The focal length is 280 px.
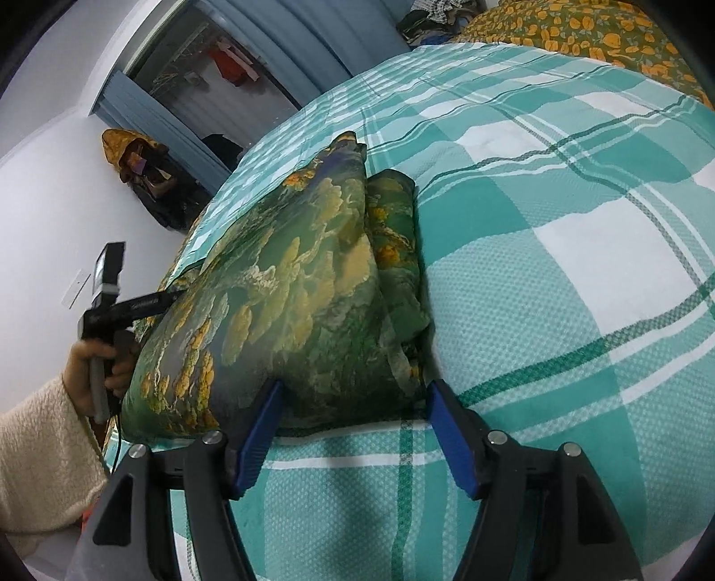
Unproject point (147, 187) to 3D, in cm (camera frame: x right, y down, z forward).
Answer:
(-180.4, -107.4, 171.1)

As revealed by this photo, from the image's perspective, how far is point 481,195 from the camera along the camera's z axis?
15.9cm

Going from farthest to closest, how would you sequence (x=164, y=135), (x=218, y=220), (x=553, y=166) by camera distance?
1. (x=164, y=135)
2. (x=218, y=220)
3. (x=553, y=166)

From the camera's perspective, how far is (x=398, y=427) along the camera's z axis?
113mm

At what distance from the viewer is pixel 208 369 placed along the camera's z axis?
139 millimetres

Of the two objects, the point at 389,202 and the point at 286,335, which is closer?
the point at 286,335

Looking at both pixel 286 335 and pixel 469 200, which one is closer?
pixel 286 335

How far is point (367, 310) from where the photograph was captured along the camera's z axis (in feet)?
0.367

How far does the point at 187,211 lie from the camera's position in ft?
6.762

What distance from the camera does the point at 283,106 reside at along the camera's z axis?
2937 millimetres

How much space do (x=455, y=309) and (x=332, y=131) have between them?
0.599 metres

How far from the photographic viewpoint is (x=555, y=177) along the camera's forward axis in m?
0.133

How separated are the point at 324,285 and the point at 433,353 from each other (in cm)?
5.8

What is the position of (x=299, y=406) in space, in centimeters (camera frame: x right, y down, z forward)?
(-2.5, 4.5, 11.9)

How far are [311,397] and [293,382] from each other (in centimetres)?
1.0

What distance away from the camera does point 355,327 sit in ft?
0.365

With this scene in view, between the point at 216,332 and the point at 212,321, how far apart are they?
0.011 metres
